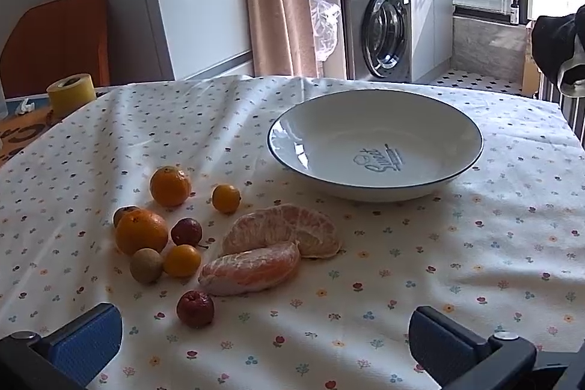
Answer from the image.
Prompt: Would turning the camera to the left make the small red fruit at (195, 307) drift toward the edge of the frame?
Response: no

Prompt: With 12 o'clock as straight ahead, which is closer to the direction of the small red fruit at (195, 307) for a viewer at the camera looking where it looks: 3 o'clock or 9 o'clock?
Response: 9 o'clock

